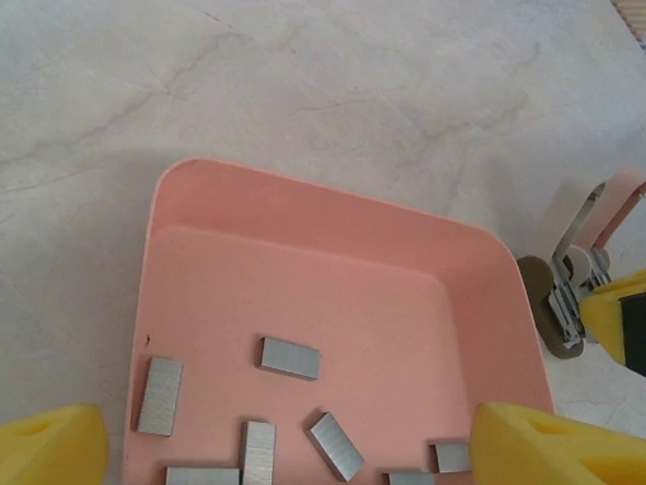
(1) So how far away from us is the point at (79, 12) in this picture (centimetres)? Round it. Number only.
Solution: 24
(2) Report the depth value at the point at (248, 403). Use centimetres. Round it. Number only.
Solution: 20
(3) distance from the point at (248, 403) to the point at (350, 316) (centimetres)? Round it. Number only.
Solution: 7
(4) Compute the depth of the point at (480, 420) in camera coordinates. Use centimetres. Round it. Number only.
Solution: 9
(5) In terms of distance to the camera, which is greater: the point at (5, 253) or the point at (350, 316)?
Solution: point at (350, 316)
